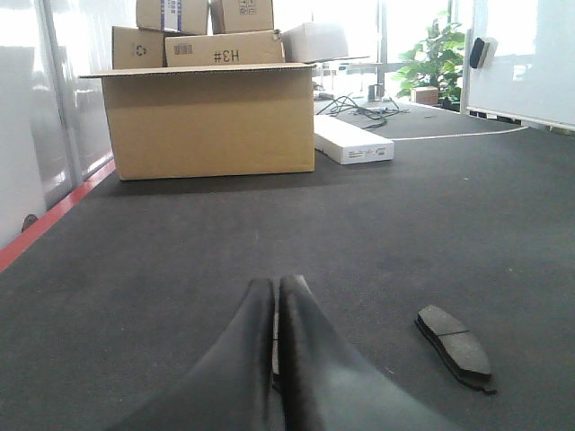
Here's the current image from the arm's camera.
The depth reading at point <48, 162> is 946 mm.
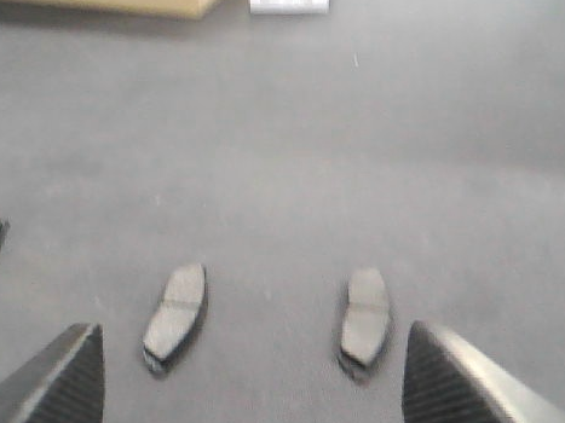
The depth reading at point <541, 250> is 549 mm.
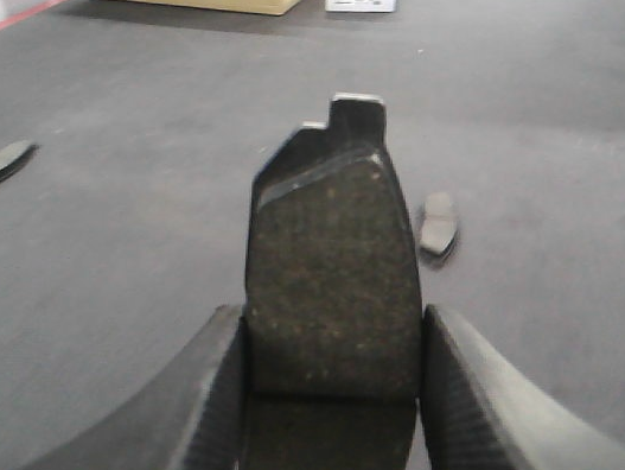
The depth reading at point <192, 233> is 595 mm.
